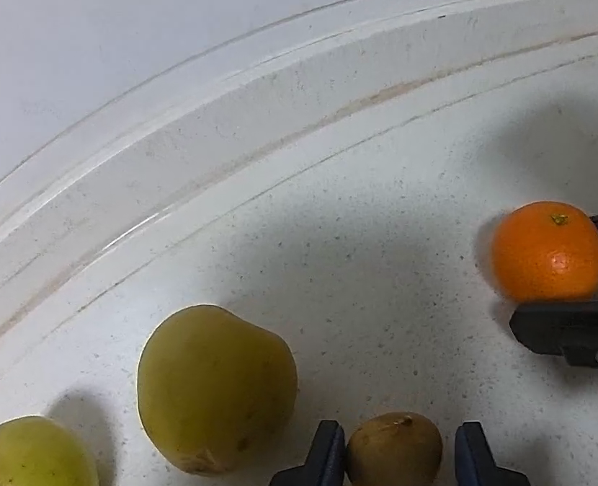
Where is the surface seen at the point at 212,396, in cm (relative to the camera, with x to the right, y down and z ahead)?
(-2.3, 3.7, 10.4)

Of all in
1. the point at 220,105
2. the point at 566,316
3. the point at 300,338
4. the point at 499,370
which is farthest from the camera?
the point at 220,105

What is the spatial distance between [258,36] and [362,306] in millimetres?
143

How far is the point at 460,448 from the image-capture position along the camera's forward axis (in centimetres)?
9.5

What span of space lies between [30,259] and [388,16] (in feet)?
0.73

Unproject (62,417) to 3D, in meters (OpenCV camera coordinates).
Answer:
(-0.105, 0.066, 0.159)

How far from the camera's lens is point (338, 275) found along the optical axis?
6.70 inches

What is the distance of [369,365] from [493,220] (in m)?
0.08

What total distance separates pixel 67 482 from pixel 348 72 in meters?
0.22

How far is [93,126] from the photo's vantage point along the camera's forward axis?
7.51 inches

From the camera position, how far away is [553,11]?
9.95 inches

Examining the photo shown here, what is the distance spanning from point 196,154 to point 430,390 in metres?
0.15

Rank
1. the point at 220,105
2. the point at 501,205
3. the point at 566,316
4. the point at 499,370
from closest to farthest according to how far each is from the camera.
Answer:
1. the point at 566,316
2. the point at 499,370
3. the point at 501,205
4. the point at 220,105

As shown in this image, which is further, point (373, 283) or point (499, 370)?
point (373, 283)

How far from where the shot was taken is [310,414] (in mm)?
135

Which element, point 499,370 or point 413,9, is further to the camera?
point 413,9

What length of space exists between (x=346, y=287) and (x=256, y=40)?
0.432 ft

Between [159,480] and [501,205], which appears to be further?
[501,205]

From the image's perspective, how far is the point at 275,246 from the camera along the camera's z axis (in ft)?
0.62

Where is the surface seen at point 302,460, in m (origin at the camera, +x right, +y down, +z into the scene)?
(-0.001, 0.067, 0.126)

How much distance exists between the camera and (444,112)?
0.750ft

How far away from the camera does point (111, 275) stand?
205mm

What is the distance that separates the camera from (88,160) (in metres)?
0.19
